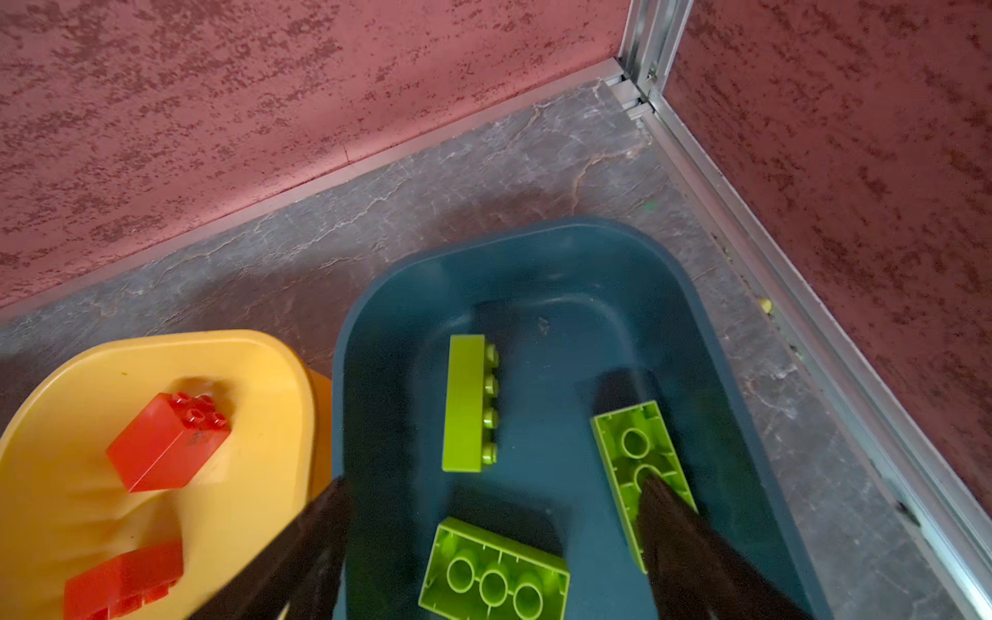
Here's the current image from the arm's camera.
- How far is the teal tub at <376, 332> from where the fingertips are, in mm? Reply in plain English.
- I estimate 109 mm.
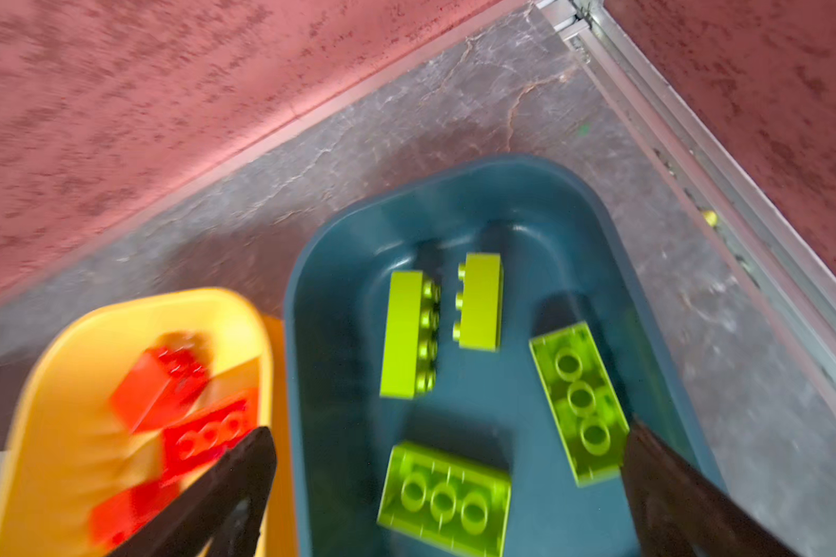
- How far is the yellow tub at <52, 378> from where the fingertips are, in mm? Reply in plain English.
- I estimate 262 mm.
